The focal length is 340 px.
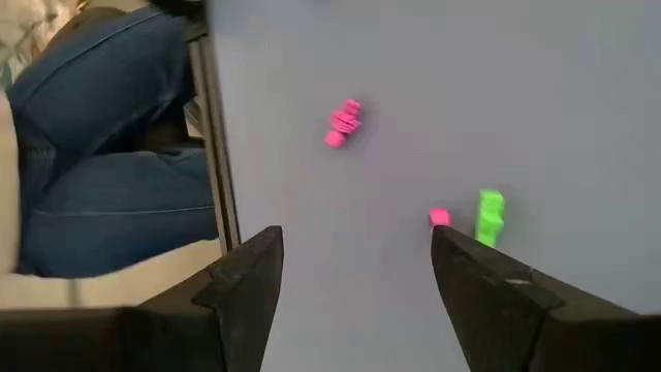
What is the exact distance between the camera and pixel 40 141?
0.540m

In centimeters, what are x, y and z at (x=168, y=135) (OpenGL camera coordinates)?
(-30.7, 9.7, -64.2)

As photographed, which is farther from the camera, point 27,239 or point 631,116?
point 27,239

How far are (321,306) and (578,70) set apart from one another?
22.1cm

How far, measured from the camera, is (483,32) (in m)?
0.203

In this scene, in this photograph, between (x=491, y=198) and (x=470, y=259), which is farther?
(x=491, y=198)

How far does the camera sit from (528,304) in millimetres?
65

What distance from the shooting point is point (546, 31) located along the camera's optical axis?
0.625ft

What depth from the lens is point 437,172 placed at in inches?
8.53

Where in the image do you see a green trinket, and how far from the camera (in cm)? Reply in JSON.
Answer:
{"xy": [491, 216], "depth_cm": 19.2}

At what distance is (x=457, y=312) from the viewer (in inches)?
3.79

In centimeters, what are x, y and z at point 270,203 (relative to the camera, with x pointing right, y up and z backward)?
(-4.7, -1.3, -26.7)

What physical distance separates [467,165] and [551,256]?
0.070 m

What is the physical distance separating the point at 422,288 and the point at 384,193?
0.222 feet

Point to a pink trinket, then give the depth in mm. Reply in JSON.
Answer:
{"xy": [344, 122], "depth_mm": 228}

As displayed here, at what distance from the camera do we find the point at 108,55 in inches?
21.39

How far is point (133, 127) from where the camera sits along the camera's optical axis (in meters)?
0.604

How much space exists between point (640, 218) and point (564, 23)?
11.4cm

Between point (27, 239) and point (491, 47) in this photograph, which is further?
point (27, 239)
